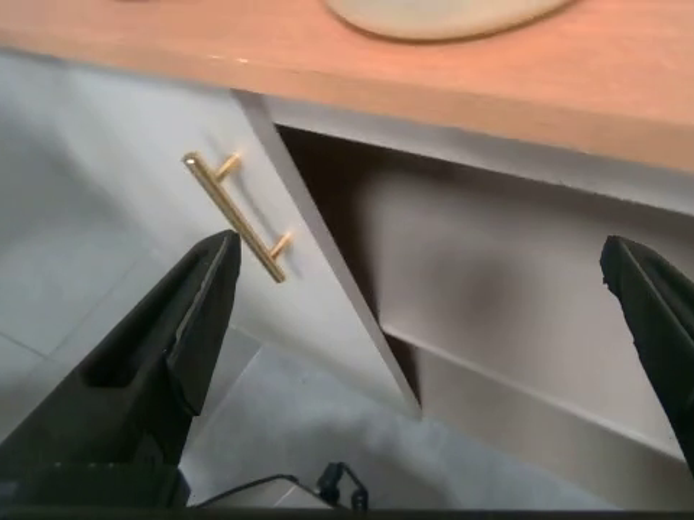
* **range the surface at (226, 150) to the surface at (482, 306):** 303 millimetres.
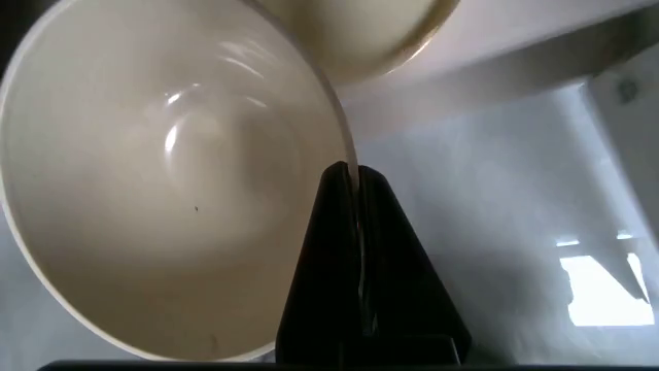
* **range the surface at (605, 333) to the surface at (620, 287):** 83 millimetres.
